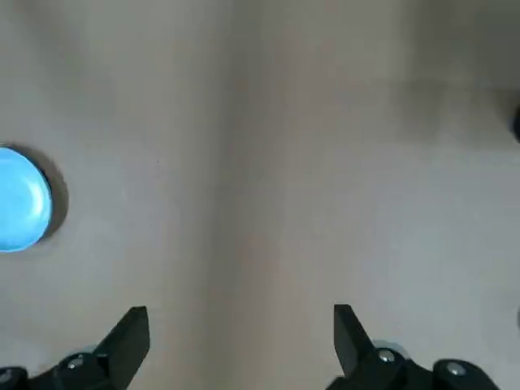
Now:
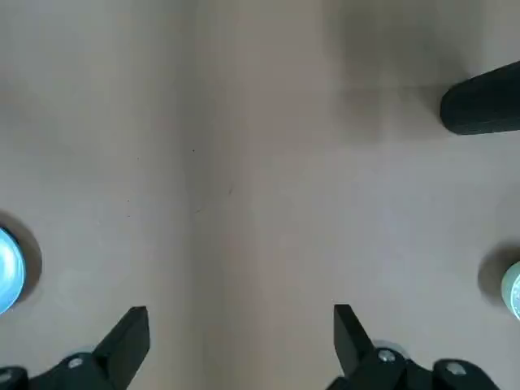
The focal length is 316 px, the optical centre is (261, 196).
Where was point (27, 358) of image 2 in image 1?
[40, 296]
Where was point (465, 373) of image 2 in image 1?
on the gripper
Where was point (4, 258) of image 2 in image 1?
[33, 193]
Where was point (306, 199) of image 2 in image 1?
[344, 192]
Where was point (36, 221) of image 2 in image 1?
[68, 165]
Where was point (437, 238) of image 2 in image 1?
[480, 260]
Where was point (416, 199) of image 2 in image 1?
[465, 214]
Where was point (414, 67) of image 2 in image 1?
[495, 66]
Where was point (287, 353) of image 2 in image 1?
[292, 347]
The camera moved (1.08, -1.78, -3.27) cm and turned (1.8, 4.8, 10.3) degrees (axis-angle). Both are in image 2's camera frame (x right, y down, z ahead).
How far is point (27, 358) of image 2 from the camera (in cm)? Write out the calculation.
Match in image 1: (40, 296)
Lens distortion: small
With the camera's turn undone = (40, 296) rotated by (-1.8, -4.8, -10.3) degrees = (20, 357)
Parallax in x = 20 - 27 = -7 px, too small to triangulate
Estimated depth ≈ 61.7 cm
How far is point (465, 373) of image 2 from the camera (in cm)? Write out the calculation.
Match in image 1: it moves with the camera, so can't triangulate
Estimated depth ≈ 8.8 cm
